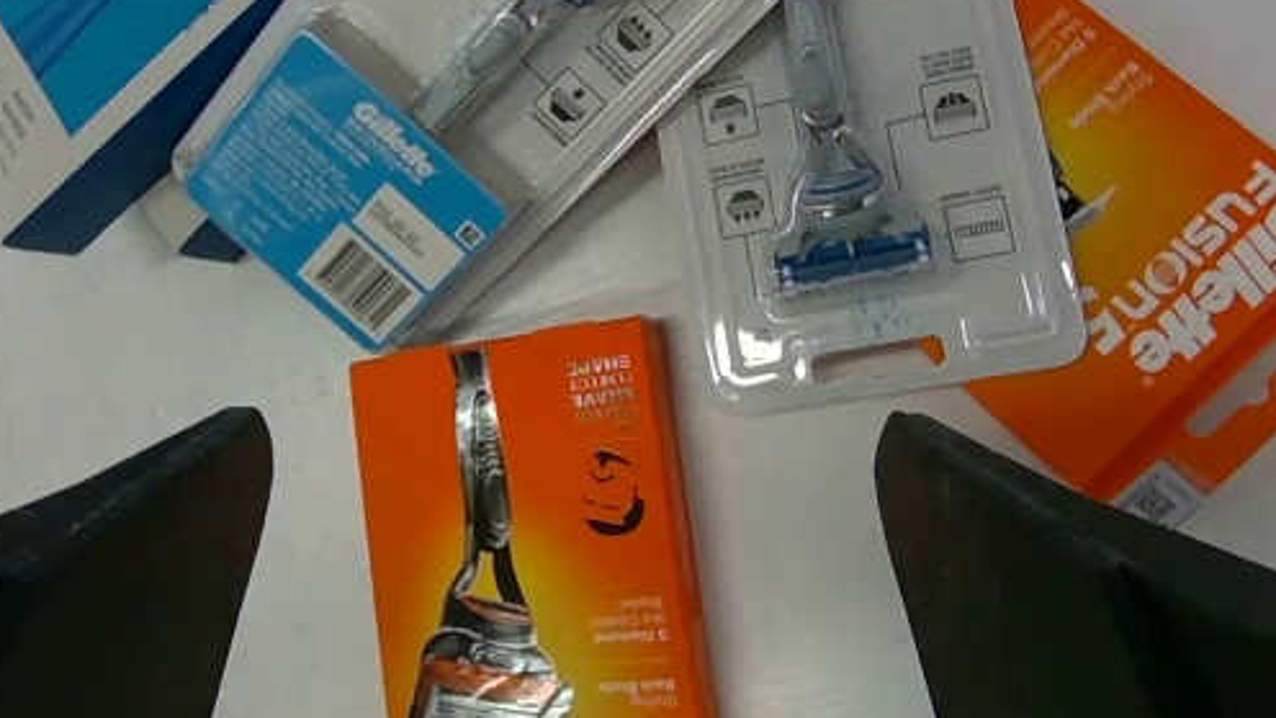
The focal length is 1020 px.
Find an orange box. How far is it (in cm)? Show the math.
Location: (531, 539)
Endpoints: (381, 650), (701, 611)
Size in the image = sqrt((701 - 381)^2 + (650 - 611)^2) = 322 px
Physical size: about 10.1 cm
Depth = focal length * physical size / size in the image = 1020 * 10.1 / 322 = 32.0 cm
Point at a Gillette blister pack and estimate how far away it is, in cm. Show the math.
Location: (855, 163)
Endpoints: (691, 96), (1015, 24)
Size in the image = sqrt((1015 - 691)^2 + (96 - 24)^2) = 332 px
Physical size: about 9.1 cm
Depth = focal length * physical size / size in the image = 1020 * 9.1 / 332 = 28.0 cm
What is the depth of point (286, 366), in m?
0.36
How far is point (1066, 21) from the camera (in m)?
0.28
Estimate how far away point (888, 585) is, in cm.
30.0
